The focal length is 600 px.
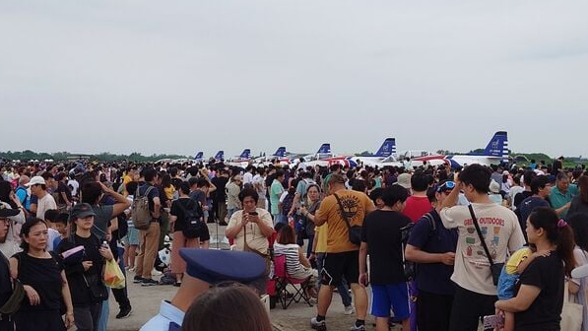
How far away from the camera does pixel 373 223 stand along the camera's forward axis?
6104mm

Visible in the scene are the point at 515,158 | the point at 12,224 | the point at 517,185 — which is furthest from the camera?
the point at 515,158

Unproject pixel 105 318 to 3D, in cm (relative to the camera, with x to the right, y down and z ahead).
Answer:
(-203, 165, 635)

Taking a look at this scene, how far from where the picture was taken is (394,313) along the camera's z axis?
19.9ft

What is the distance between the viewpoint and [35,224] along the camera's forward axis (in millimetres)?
4483

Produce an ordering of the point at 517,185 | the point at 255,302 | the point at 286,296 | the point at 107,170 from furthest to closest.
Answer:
the point at 107,170 → the point at 517,185 → the point at 286,296 → the point at 255,302

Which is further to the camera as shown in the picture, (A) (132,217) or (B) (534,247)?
(A) (132,217)

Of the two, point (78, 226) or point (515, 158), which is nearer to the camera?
point (78, 226)

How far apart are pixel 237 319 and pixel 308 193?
26.6 ft

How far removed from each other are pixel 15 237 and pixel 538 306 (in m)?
5.53

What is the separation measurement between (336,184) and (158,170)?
5973 millimetres

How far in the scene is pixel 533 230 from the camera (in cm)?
410

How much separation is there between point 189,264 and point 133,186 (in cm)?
1015

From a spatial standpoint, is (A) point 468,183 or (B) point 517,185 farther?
(B) point 517,185

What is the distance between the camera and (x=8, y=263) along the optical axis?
4.30 meters

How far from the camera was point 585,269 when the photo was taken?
8.03 ft

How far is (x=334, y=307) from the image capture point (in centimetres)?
858

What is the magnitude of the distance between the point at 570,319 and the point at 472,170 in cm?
133

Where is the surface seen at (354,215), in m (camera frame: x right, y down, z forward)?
(0.71, 0.59, 7.10)

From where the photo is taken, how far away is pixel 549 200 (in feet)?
31.3

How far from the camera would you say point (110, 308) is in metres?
8.41

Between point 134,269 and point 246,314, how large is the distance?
32.8 ft

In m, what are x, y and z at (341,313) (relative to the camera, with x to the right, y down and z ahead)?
(0.65, 2.04, 8.22)
